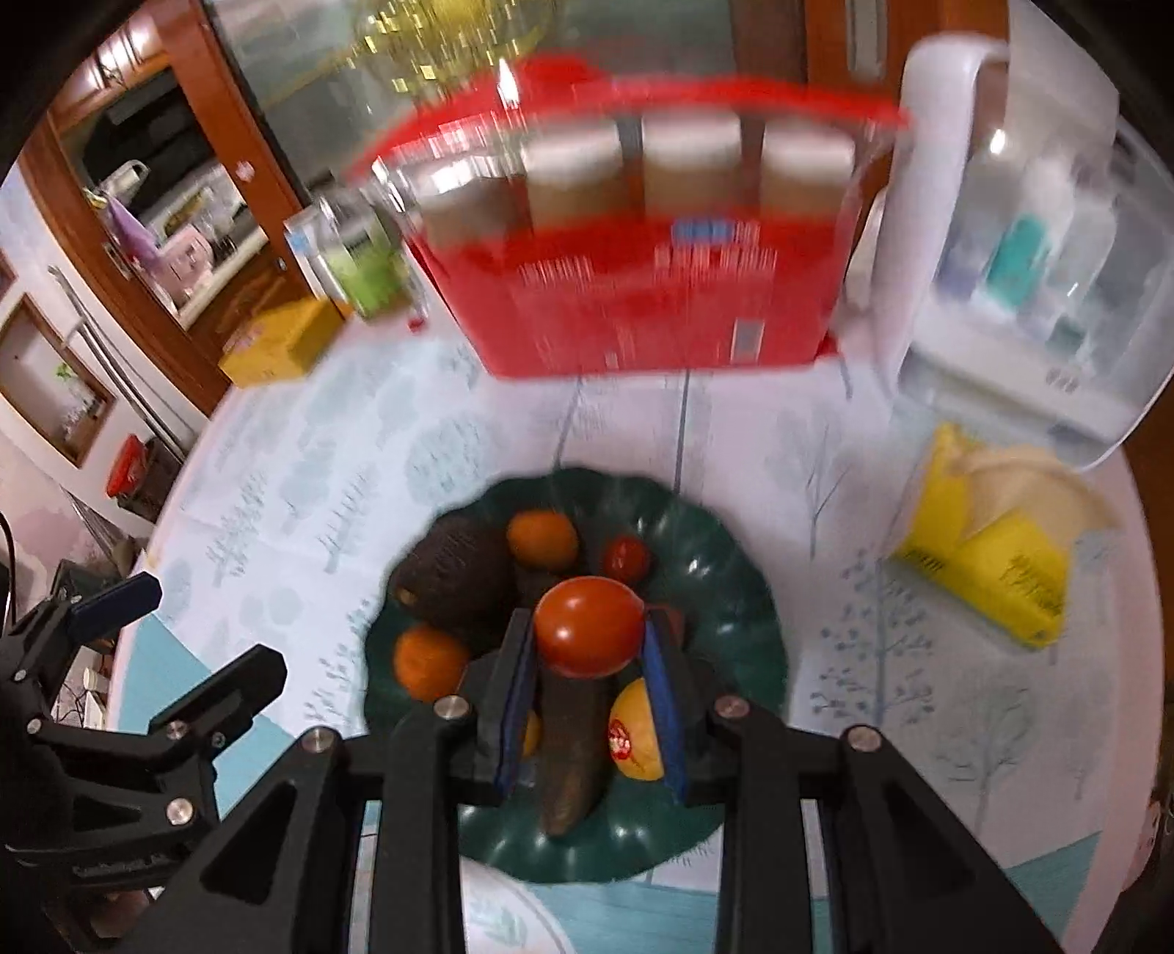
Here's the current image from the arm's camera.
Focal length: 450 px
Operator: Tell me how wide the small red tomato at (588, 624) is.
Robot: about 0.029 metres
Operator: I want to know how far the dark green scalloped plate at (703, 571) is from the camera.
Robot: about 0.241 metres
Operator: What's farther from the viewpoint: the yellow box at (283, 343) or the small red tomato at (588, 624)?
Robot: the yellow box
